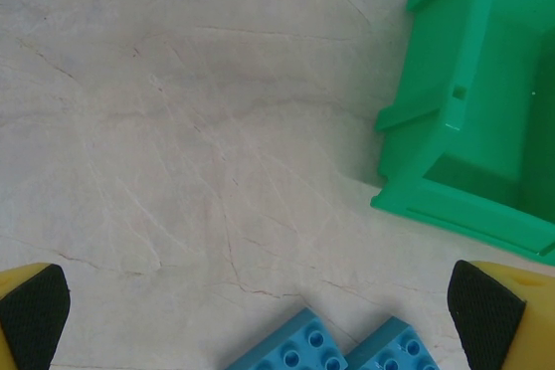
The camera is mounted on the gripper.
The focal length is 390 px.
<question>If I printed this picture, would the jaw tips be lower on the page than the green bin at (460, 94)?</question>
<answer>yes</answer>
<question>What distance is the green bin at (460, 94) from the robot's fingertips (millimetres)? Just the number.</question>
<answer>142</answer>
